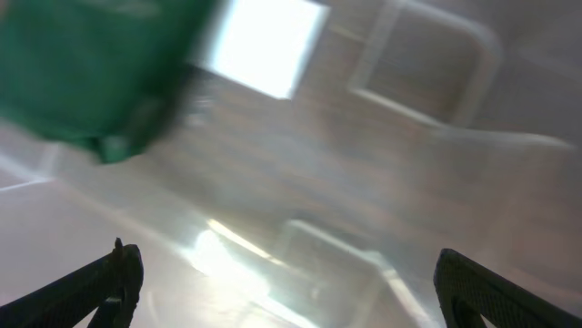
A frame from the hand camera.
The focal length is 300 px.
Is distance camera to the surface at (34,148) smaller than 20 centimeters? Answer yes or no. no
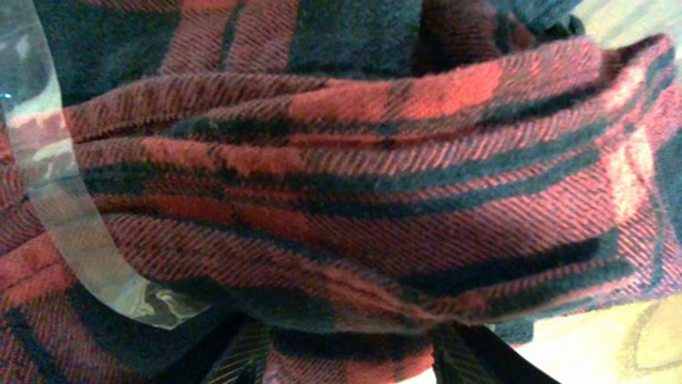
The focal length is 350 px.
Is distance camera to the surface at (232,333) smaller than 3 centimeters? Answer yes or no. no
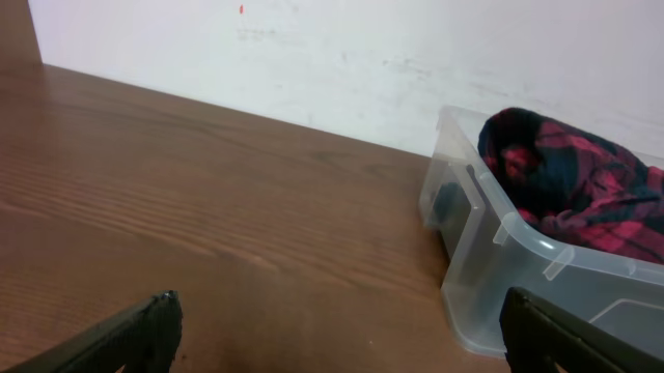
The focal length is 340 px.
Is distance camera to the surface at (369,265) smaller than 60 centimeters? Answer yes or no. yes
